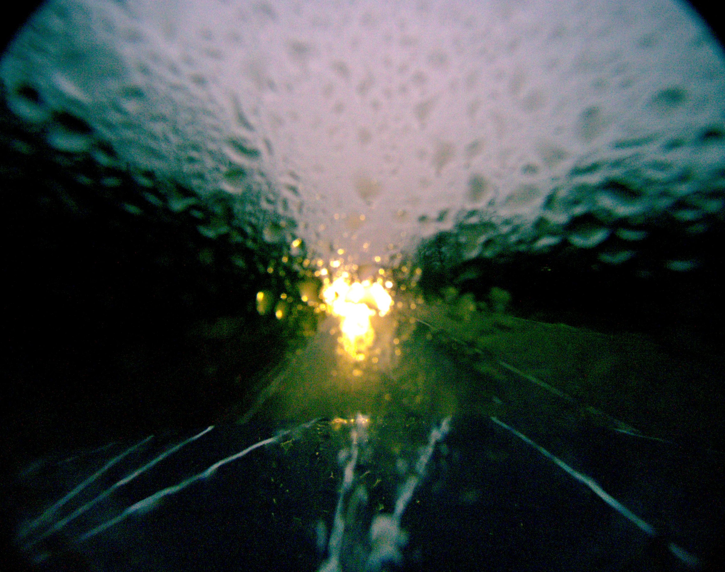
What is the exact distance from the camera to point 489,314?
12.8 m

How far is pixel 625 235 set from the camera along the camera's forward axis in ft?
37.8

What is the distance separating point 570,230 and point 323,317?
49.5 feet

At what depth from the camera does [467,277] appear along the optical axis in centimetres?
2757

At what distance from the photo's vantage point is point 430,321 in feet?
37.1

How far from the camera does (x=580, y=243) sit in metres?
14.3

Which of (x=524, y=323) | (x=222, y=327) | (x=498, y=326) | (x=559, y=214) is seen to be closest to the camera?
(x=498, y=326)

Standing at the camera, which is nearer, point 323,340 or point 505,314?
point 323,340

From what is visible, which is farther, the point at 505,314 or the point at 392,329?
the point at 505,314

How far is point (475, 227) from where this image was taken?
1595 inches

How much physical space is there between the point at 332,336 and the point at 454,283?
2522cm

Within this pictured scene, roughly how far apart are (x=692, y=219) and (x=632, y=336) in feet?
20.8

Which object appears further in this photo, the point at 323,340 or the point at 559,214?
the point at 559,214

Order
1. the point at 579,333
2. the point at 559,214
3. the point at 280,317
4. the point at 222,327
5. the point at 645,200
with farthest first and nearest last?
the point at 559,214
the point at 645,200
the point at 280,317
the point at 222,327
the point at 579,333

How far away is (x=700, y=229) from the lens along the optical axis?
29.8 ft

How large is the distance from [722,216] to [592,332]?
6.67 metres

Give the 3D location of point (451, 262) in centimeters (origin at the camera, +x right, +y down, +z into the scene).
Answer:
(1408, -418, 4081)

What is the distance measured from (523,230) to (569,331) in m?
28.1

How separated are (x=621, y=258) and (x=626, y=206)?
30.0ft

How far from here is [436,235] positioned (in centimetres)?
4907

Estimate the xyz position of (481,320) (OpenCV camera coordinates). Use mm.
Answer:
(5006, 1363, 10876)

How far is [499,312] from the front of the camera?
1348 centimetres

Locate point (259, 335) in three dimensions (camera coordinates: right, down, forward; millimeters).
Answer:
(-3697, 1649, 8973)
